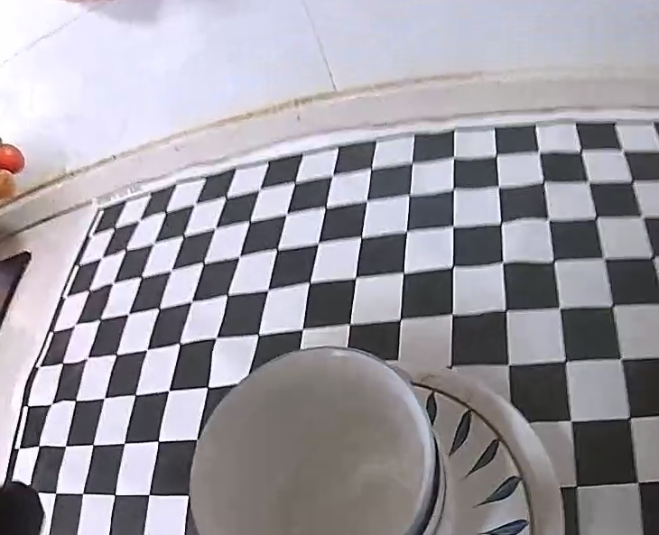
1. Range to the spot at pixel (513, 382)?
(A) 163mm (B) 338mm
B
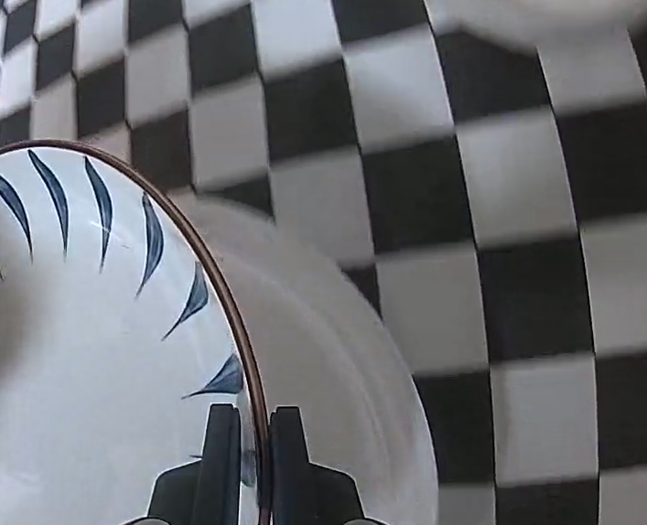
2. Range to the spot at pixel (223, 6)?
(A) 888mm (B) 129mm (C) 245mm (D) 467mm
C
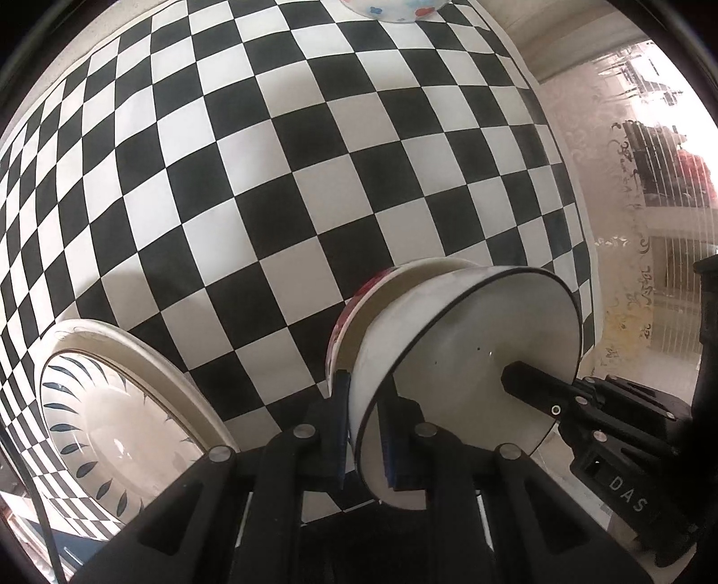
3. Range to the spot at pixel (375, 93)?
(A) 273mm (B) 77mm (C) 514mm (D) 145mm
D
